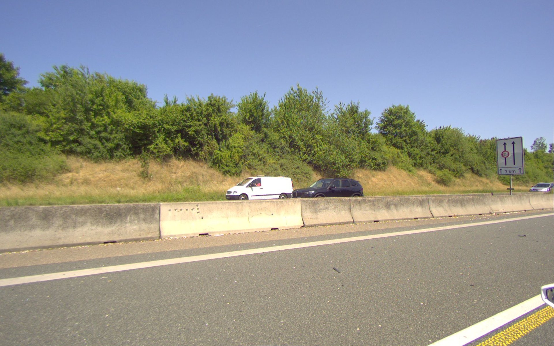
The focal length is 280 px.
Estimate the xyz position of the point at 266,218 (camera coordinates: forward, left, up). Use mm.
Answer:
(8068, 352, -1178)

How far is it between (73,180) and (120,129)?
7.66 m

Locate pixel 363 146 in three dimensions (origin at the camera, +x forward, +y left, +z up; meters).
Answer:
(46.25, -13.72, 4.47)

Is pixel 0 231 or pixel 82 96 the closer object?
pixel 0 231

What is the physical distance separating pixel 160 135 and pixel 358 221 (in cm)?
2662

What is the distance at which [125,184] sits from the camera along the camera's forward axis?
2495cm

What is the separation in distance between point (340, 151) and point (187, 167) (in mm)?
22030

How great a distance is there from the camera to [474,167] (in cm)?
6420

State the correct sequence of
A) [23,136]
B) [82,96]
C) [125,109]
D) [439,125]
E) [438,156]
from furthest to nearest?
[439,125] > [438,156] > [125,109] > [82,96] > [23,136]

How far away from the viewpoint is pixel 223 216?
24.6 ft

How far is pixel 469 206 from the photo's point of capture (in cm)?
1247

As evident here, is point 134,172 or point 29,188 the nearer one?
point 29,188

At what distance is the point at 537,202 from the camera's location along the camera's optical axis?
1547cm

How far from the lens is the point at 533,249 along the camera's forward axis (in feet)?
20.0

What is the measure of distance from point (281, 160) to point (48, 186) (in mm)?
23243

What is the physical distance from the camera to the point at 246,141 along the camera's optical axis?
34949mm

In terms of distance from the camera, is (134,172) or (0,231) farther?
(134,172)

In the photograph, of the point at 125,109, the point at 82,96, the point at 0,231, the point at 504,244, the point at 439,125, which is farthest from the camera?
the point at 439,125

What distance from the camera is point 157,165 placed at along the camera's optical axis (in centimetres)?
2903

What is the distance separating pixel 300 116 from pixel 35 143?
30784 mm

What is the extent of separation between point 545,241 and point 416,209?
4.21m

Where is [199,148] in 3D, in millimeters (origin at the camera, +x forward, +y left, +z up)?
(32795, 9176, 2949)

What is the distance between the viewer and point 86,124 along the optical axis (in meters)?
27.4
